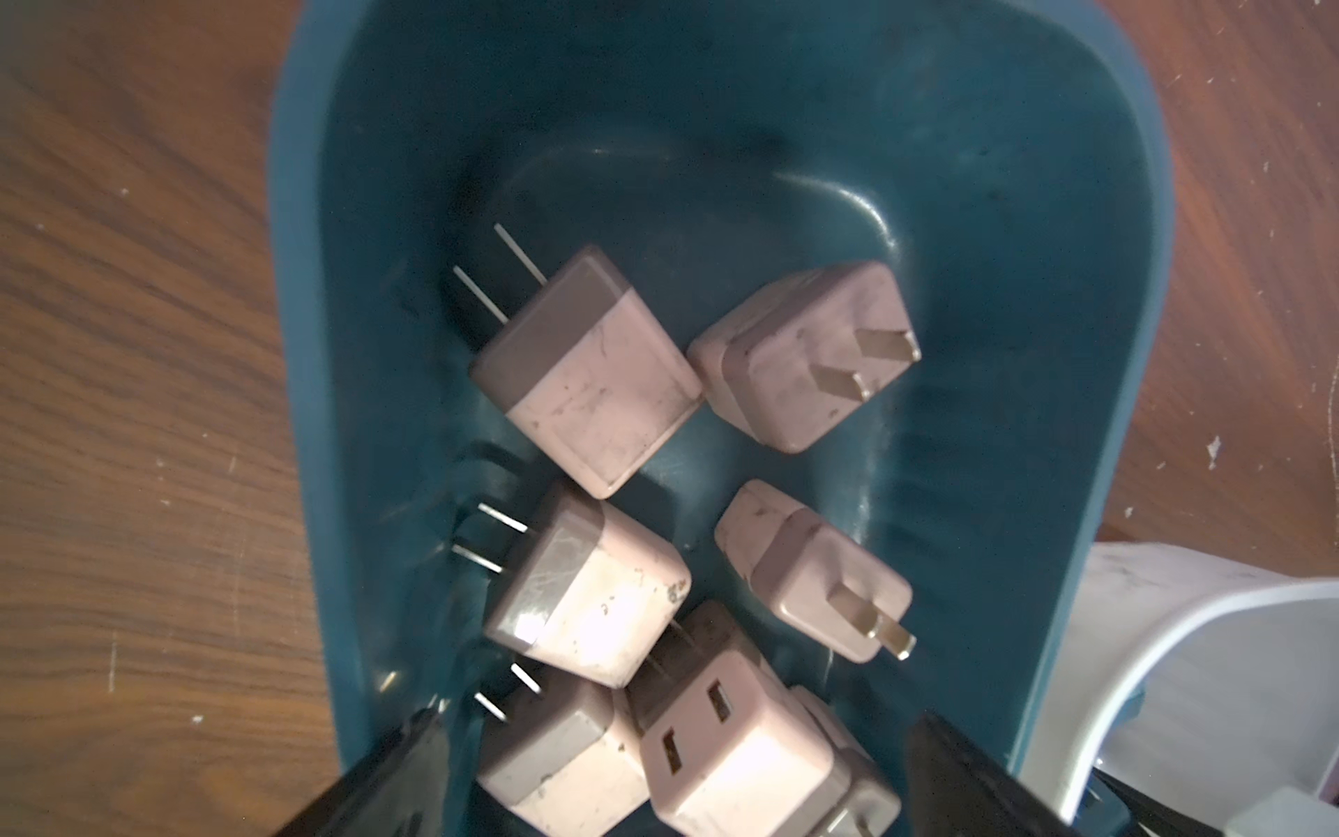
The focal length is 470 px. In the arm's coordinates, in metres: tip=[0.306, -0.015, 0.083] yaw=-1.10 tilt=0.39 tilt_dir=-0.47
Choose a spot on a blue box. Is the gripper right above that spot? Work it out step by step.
Blue box: pixel (651, 107)
Spot straight below the gripper: (630, 603)
Error right in the image ≈ 0.010 m
Error up in the image ≈ 0.115 m
Image right, in the arm's axes = (cos(yaw), sin(yaw)) = (cos(-1.10), sin(-1.10)) = (0.454, -0.891)
Image up, in the arm's axes = (-sin(yaw), cos(yaw)) = (0.891, 0.454)
Move = error right · image right + error up · image up = 0.010 · (0.454, -0.891) + 0.115 · (0.891, 0.454) = (0.107, 0.043) m
Goal = tip + move = (0.306, -0.015) + (0.107, 0.043) = (0.413, 0.028) m
Distance to move = √(0.107² + 0.043²) = 0.115 m
Lined up (within 0.02 m)? 0.115 ≥ 0.02, so no
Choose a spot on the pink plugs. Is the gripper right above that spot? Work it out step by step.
Pink plugs: pixel (602, 378)
Spot straight below the gripper: (630, 603)
Error right in the image ≈ -0.006 m
Error up in the image ≈ 0.057 m
Image right, in the arm's axes = (cos(yaw), sin(yaw)) = (cos(-1.10), sin(-1.10)) = (0.454, -0.891)
Image up, in the arm's axes = (-sin(yaw), cos(yaw)) = (0.891, 0.454)
Move = error right · image right + error up · image up = -0.006 · (0.454, -0.891) + 0.057 · (0.891, 0.454) = (0.048, 0.031) m
Goal = tip + move = (0.306, -0.015) + (0.048, 0.031) = (0.354, 0.016) m
Distance to move = √(0.048² + 0.031²) = 0.057 m
Lined up (within 0.02 m)? 0.057 ≥ 0.02, so no
